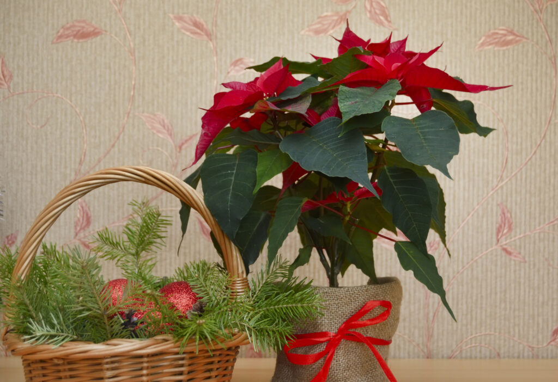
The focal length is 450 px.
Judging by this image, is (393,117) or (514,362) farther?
(514,362)

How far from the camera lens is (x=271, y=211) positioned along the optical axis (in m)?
0.59

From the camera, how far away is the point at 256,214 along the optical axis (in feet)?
1.84

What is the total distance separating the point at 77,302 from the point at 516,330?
0.81 meters

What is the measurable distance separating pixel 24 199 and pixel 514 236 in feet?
3.24

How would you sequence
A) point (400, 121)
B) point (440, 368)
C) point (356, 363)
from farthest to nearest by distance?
point (440, 368) → point (356, 363) → point (400, 121)

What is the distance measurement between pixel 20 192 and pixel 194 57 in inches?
17.6

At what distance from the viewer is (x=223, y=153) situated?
536mm

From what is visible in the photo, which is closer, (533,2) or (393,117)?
(393,117)

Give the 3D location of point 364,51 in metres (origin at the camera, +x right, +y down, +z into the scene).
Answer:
(0.10, -0.16, 0.51)

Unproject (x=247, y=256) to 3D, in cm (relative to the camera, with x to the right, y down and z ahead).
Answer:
(-4, 8, 57)

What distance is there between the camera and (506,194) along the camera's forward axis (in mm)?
906

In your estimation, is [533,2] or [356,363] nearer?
[356,363]

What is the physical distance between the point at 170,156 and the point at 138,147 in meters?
0.07

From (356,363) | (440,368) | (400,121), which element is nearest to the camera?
(400,121)

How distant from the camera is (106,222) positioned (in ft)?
3.01

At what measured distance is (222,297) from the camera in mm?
521

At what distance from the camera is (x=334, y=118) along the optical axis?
49 cm

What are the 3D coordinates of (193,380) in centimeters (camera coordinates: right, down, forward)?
(-10, 22, 52)

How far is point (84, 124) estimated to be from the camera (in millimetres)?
924

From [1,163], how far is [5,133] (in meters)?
0.06

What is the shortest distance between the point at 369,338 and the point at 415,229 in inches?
6.6

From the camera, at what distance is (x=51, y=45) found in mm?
929
